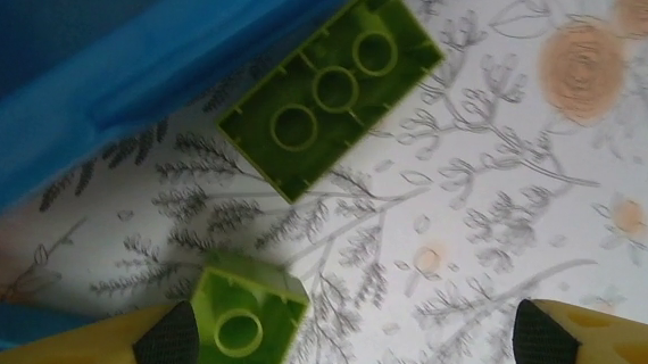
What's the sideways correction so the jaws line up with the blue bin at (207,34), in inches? 1.1in to the left
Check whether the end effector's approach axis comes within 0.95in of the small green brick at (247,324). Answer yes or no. no
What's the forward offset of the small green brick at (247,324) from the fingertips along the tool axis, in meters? 0.025m
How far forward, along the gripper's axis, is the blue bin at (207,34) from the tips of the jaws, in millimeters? 17mm
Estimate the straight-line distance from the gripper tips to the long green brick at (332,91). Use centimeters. 6.7cm
